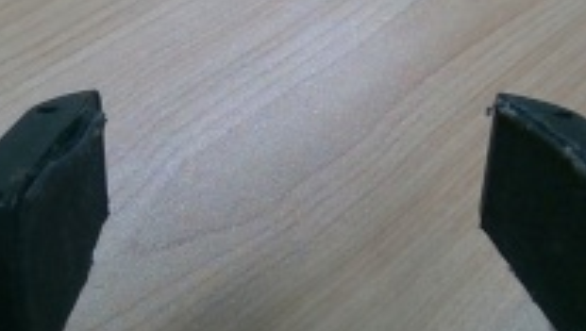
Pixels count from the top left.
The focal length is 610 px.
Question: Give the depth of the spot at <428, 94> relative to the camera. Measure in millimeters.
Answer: Around 166 mm.

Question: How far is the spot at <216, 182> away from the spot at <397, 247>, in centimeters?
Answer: ~4.4 cm

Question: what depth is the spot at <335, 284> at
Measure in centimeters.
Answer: Maybe 13.8 cm.

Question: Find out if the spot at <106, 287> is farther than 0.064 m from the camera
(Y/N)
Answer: Y

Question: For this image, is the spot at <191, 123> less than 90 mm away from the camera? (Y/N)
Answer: N

